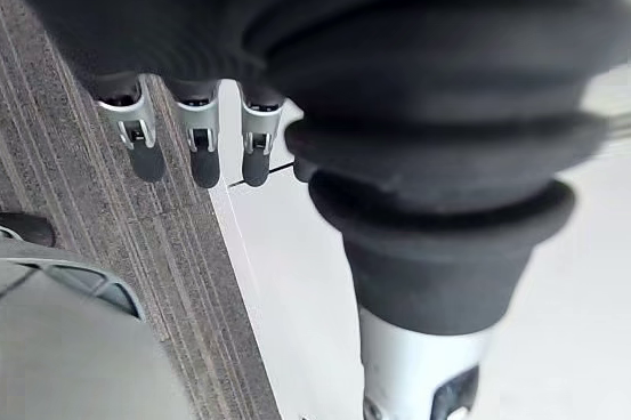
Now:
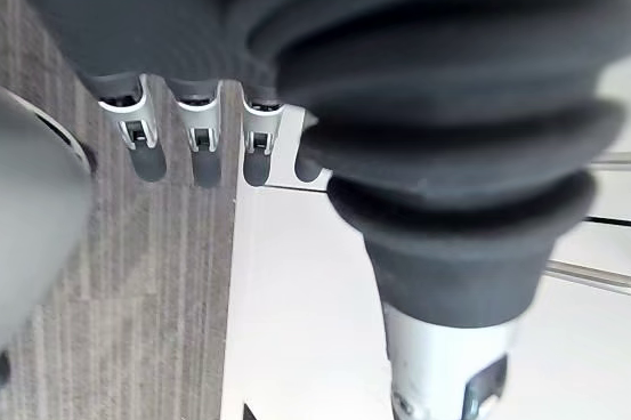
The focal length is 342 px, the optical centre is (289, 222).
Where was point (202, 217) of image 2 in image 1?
[187, 242]
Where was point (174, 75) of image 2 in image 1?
on the gripper
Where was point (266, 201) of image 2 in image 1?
[242, 201]
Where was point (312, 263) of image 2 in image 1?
[308, 249]
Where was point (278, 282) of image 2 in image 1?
[286, 282]
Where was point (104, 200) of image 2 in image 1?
[76, 262]
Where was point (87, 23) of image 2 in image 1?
on the gripper
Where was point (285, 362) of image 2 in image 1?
[324, 365]
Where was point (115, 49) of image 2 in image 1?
on the gripper
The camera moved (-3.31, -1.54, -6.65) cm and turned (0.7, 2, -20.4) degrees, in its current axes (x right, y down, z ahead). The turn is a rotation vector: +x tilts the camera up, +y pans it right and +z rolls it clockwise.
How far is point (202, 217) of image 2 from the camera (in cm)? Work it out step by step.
Match in image 1: (187, 242)
Lens distortion: small
Without the rotation = (187, 242) rotated by (-0.7, -2, 20.4) degrees = (173, 207)
Disparity in x = 173 - 202 = -29 px
Pixels from centre = 173 - 289 = -116 px
Depth = (focal length × move right - pixels from centre × move ahead) / disparity = (342 × (-3.31) - (-116) × (-6.65)) / (-29) = (-1132.02 - 771.4) / (-29) = -1903.42 / (-29) = 65.6 cm
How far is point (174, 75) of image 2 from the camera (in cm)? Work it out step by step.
Match in image 1: it moves with the camera, so can't triangulate
Depth by eye ≈ 9.0 cm
